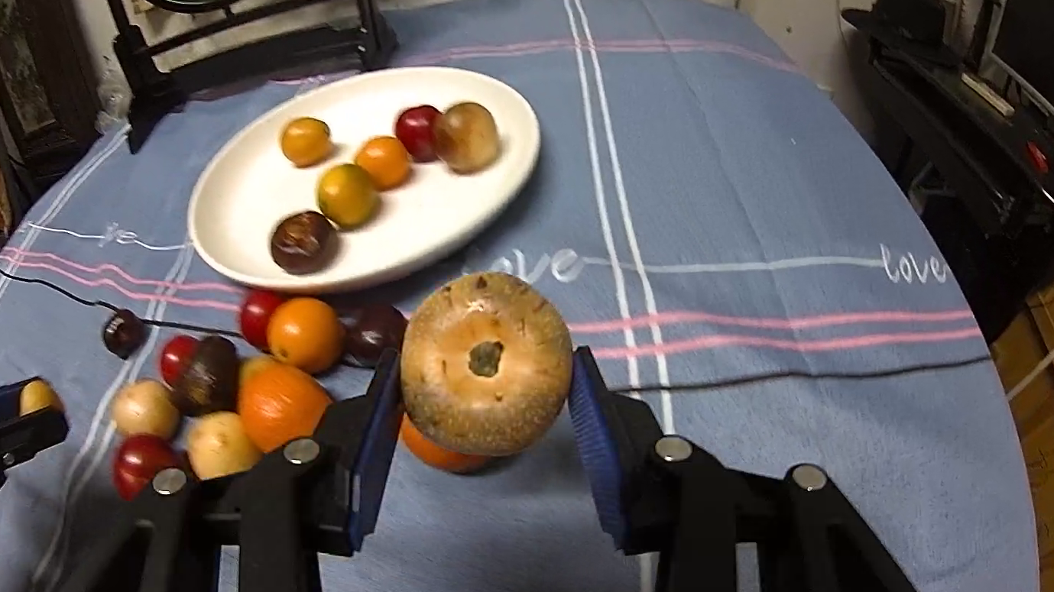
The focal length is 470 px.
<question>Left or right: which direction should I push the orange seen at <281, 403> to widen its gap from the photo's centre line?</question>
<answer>left</answer>
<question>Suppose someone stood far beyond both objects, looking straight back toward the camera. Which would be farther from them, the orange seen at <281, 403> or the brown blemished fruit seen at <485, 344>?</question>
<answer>the brown blemished fruit</answer>
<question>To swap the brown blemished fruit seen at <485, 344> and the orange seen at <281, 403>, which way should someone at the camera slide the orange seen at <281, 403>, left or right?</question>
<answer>right</answer>
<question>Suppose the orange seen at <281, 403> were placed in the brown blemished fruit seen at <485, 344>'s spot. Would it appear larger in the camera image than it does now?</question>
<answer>yes</answer>
